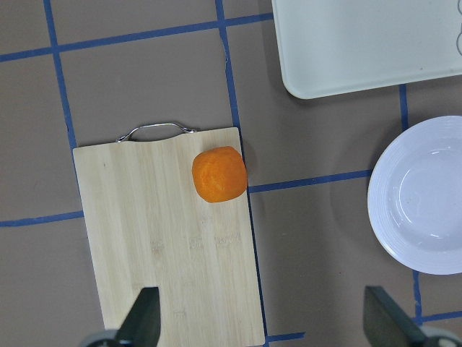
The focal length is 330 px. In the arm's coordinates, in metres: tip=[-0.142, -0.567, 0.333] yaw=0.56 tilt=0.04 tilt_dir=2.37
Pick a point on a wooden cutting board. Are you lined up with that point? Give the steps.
Wooden cutting board: at (156, 235)
Spot straight below the gripper: (245, 197)
Offset right in the picture ≈ -0.133 m
Offset up in the picture ≈ -0.054 m
Picture right, in the arm's axes = (cos(yaw), sin(yaw)) = (cos(0.56), sin(0.56)) = (0.847, 0.531)
Picture up, in the arm's axes = (-sin(yaw), cos(yaw)) = (-0.531, 0.847)
Move = offset right * picture right + offset up * picture up = -0.133 * (0.847, 0.531) + (-0.054) * (-0.531, 0.847) = (-0.084, -0.116) m
New position = tip + move = (-0.142, -0.567) + (-0.084, -0.116) = (-0.226, -0.683) m
Distance to move = sqrt((-0.084)^2 + (-0.116)^2) = 0.143 m
Lined up (within 0.02 m)? 0.143 >= 0.02, so no
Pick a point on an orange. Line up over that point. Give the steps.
Orange: at (219, 169)
Spot straight below the gripper: (245, 197)
Offset right in the picture ≈ -0.033 m
Offset up in the picture ≈ 0.045 m
Picture right, in the arm's axes = (cos(yaw), sin(yaw)) = (cos(0.56), sin(0.56)) = (0.847, 0.531)
Picture up, in the arm's axes = (-sin(yaw), cos(yaw)) = (-0.531, 0.847)
Move = offset right * picture right + offset up * picture up = -0.033 * (0.847, 0.531) + 0.045 * (-0.531, 0.847) = (-0.052, 0.021) m
New position = tip + move = (-0.142, -0.567) + (-0.052, 0.021) = (-0.194, -0.546) m
Distance to move = sqrt((-0.052)^2 + 0.021^2) = 0.056 m
Lined up before the move (within 0.02 m)? 0.056 >= 0.02, so no
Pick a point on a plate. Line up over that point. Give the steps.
Plate: at (414, 194)
Spot straight below the gripper: (245, 197)
Offset right in the picture ≈ 0.244 m
Offset up in the picture ≈ -0.002 m
Picture right, in the arm's axes = (cos(yaw), sin(yaw)) = (cos(0.56), sin(0.56)) = (0.847, 0.531)
Picture up, in the arm's axes = (-sin(yaw), cos(yaw)) = (-0.531, 0.847)
Move = offset right * picture right + offset up * picture up = 0.244 * (0.847, 0.531) + (-0.002) * (-0.531, 0.847) = (0.208, 0.128) m
New position = tip + move = (-0.142, -0.567) + (0.208, 0.128) = (0.066, -0.439) m
Distance to move = sqrt(0.208^2 + 0.128^2) = 0.244 m
Lined up before the move (within 0.02 m)? 0.244 >= 0.02, so no
